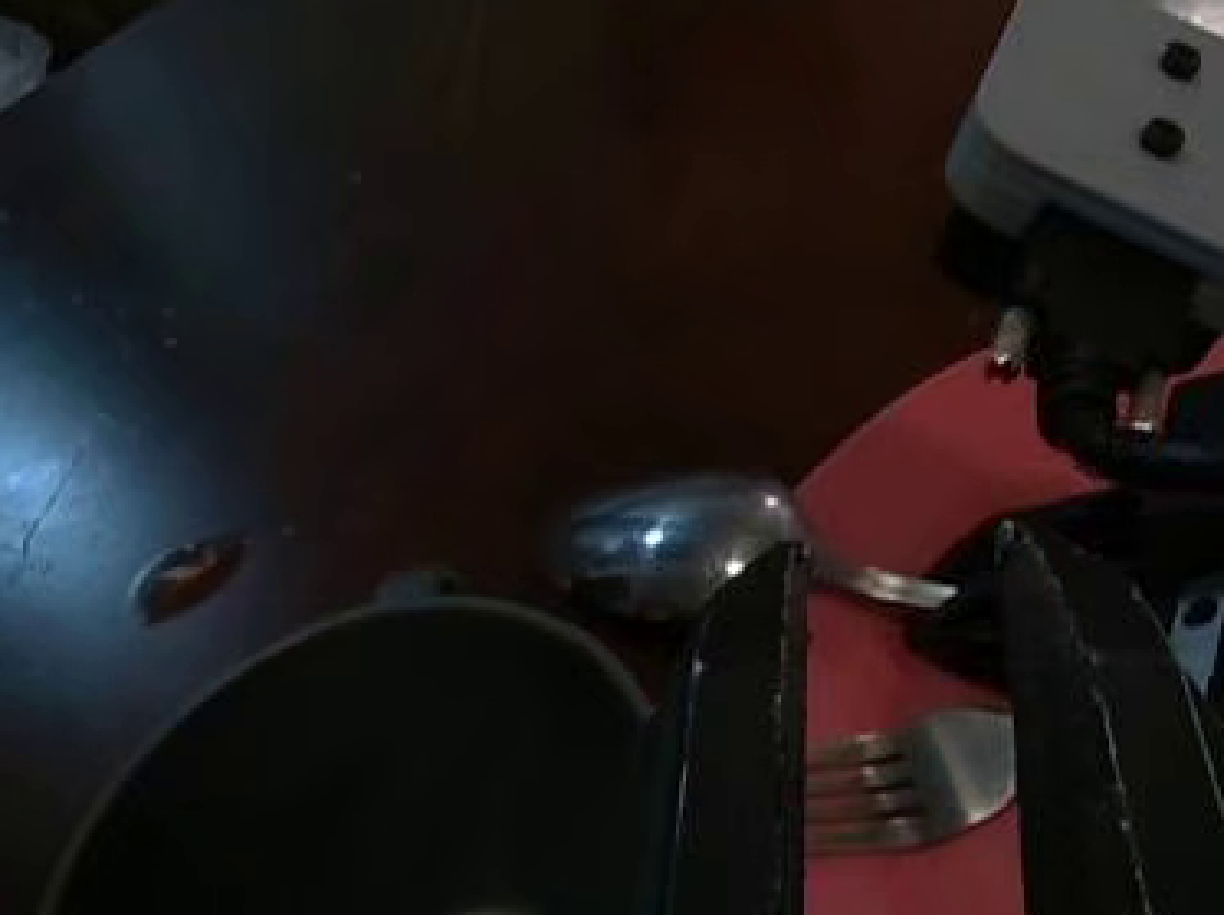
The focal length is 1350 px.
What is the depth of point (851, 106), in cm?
47.7
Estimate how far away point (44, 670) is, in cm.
33.8
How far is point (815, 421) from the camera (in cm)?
36.3
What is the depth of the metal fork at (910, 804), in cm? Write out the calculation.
Physical span ≈ 2.3 cm
Edge pixels: (910, 726), (910, 847)
Apparent span = 847 - 726 = 121 px
Distance = focal length * physical span / apparent span = 1350 * 2.3 / 121 = 25.7 cm
